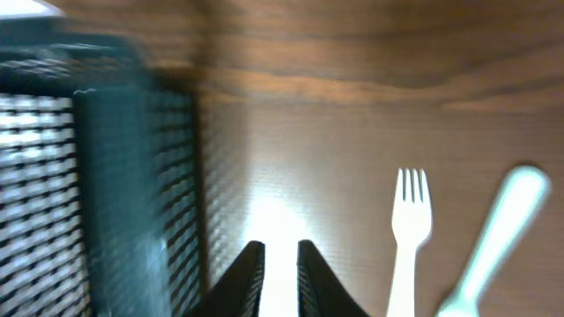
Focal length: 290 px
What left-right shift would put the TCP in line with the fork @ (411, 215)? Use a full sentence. The lateral move that lines the hand up with the fork @ (411, 215) is 10.4 cm right.
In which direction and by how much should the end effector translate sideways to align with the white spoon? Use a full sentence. The lateral offset of the white spoon from the gripper fingertips is 18.0 cm right.
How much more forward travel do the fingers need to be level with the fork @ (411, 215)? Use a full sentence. For the fingertips to be even with the fork @ (411, 215), the arm must advance 11.4 cm.
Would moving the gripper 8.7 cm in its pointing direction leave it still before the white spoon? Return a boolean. True
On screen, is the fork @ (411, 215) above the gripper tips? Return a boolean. True.
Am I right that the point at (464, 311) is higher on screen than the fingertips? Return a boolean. False.
